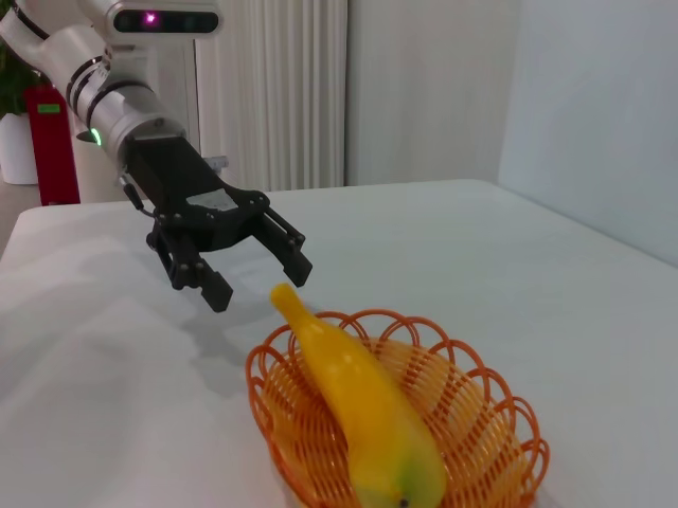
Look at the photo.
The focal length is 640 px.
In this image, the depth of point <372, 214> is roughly seven hundred thirty-six millimetres.
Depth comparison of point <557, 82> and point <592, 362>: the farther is point <557, 82>.
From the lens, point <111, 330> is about four hundred fifty-nine millimetres away.
